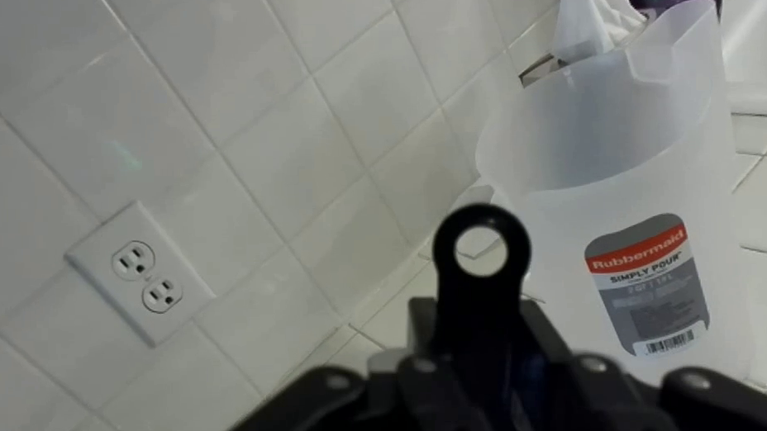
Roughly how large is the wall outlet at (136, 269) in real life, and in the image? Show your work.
Physical size ≈ 11.2 cm
Edge pixels: (101, 227), (182, 325)
Size in pixels = √((182 - 101)² + (325 - 227)²) = 127 px
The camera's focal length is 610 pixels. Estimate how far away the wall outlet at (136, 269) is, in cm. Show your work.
Depth = focal length × physical size / size in pixels = 610 × 11.2 / 127 = 53.8 cm
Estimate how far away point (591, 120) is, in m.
0.391
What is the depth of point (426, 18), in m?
0.608
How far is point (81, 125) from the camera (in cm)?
45.4
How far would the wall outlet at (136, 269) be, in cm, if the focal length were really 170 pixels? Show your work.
Depth = focal length × physical size / size in pixels = 170 × 11.2 / 127 = 15.0 cm
